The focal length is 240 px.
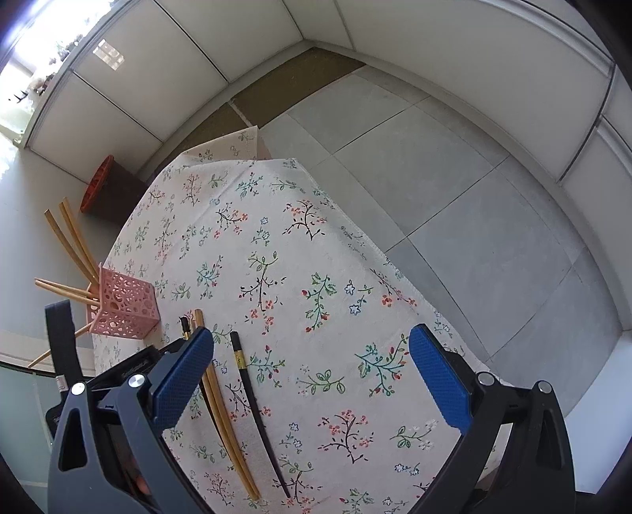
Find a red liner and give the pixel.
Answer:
(96, 182)

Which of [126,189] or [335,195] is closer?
[335,195]

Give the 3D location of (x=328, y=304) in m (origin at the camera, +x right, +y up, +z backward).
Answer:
(0.015, -0.039, -0.216)

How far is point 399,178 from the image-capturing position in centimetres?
51.0

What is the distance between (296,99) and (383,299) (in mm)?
820

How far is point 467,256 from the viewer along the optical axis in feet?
1.35

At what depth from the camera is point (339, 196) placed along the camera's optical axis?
55.4cm

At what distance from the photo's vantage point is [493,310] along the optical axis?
0.36 metres

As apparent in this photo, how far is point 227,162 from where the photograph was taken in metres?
0.33

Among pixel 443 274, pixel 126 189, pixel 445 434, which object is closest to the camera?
pixel 445 434

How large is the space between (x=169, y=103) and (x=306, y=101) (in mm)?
604

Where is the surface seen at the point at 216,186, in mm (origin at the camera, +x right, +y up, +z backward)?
(-140, 111, -326)

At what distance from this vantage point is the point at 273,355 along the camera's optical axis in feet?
0.73

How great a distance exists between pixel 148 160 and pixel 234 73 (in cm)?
57.2

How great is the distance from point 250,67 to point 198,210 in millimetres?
923

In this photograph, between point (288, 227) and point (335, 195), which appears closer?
point (288, 227)

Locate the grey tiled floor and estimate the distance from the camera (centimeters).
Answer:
[474,198], 43.0 centimeters

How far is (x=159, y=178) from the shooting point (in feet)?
1.26

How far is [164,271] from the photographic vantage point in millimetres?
322
